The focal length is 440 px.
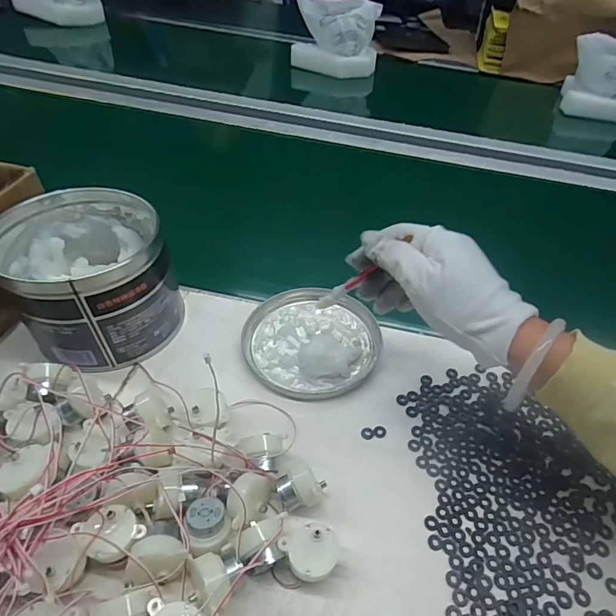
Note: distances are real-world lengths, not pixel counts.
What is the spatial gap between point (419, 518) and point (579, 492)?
0.429 feet

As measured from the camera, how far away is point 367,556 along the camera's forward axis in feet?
0.946

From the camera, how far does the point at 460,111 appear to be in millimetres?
1072

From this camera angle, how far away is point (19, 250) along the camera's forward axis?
0.405 m

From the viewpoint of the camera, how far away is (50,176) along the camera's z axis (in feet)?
4.640

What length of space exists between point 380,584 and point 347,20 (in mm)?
967

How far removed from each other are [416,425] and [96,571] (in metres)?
0.249

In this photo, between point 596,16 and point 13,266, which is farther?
point 596,16

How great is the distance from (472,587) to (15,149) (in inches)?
61.35

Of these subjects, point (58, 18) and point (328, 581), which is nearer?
point (328, 581)

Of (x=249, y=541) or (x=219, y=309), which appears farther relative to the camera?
(x=219, y=309)

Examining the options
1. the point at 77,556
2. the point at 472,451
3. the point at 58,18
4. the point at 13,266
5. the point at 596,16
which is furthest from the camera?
the point at 58,18

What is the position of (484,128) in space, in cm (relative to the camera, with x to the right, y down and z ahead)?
(44.0, -44.0, 107.2)

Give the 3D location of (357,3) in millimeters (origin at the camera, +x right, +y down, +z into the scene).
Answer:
(104, -604, 908)

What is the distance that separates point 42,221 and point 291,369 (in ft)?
0.829

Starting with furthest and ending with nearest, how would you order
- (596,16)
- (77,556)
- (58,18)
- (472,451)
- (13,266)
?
(58,18)
(596,16)
(13,266)
(472,451)
(77,556)

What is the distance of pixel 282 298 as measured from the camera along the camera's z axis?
1.503ft

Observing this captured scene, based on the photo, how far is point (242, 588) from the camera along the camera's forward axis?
10.79 inches

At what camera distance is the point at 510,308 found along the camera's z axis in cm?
27.5

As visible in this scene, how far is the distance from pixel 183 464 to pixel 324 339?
15.7cm

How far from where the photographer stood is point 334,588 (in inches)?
10.78

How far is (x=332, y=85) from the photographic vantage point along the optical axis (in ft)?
3.226

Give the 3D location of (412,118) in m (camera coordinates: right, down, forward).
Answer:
(0.265, -0.468, 1.096)
